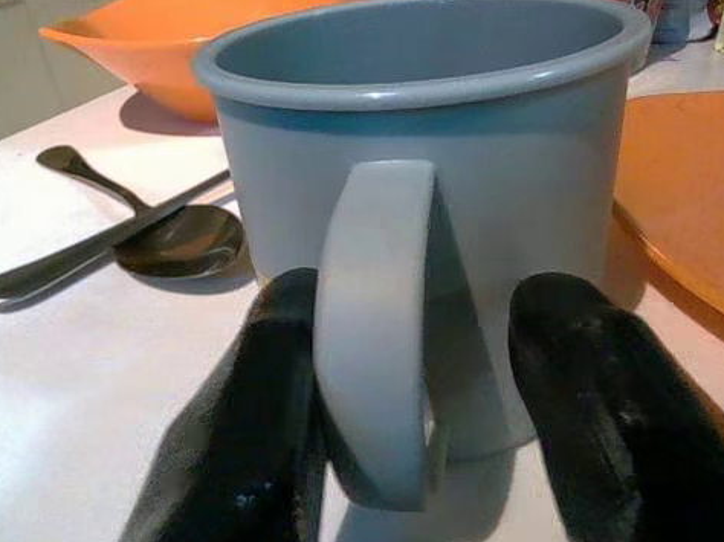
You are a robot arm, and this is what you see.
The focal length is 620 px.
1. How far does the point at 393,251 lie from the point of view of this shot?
7.7 centimeters.
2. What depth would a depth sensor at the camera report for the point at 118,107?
38.5 centimeters.
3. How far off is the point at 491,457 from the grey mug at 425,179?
6.5 centimeters.
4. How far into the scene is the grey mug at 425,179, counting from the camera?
9.3 centimeters.
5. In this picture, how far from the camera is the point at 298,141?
10.5 centimeters.
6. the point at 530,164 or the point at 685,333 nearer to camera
The point at 530,164.
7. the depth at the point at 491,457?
12.7 centimeters.
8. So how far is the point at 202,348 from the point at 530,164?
10.8 centimeters.
